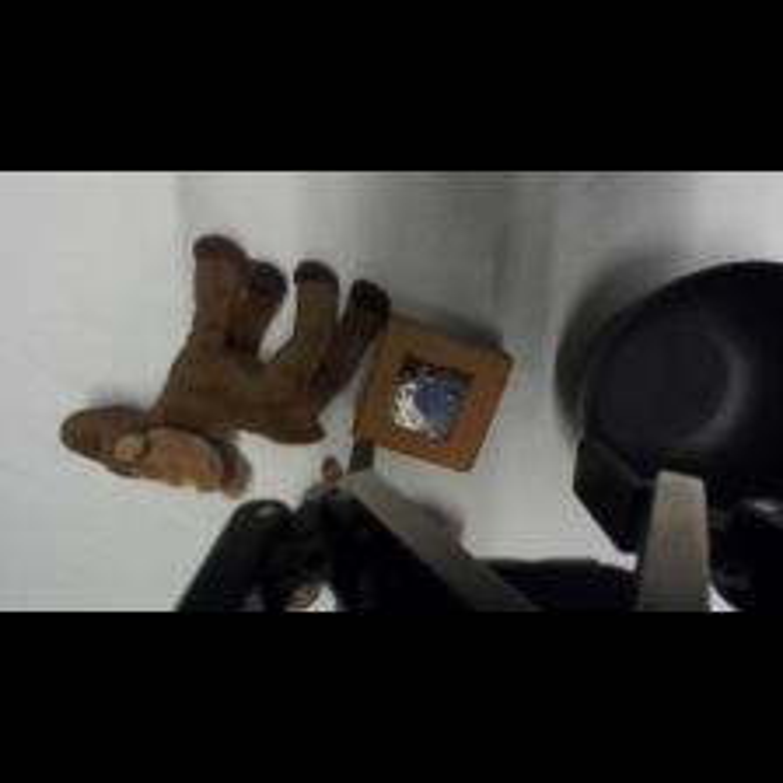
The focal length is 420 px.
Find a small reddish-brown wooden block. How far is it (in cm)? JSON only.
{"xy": [403, 337], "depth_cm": 28.4}
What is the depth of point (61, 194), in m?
0.30
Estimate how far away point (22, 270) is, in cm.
31.2
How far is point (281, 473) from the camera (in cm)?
34.9
